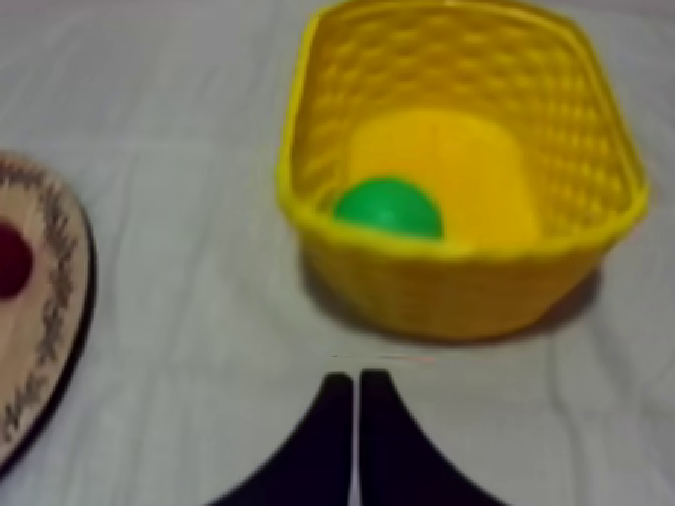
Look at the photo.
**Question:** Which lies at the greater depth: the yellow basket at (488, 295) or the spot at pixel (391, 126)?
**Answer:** the spot at pixel (391, 126)

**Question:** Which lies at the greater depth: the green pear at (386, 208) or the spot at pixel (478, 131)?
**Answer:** the spot at pixel (478, 131)

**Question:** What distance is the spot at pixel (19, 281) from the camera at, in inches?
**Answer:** 13.7 in

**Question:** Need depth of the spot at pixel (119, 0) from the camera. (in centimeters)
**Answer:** 56.9 cm

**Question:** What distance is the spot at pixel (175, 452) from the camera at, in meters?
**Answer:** 0.298 m

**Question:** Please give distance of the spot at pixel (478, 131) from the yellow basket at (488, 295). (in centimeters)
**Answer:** 18.8 cm

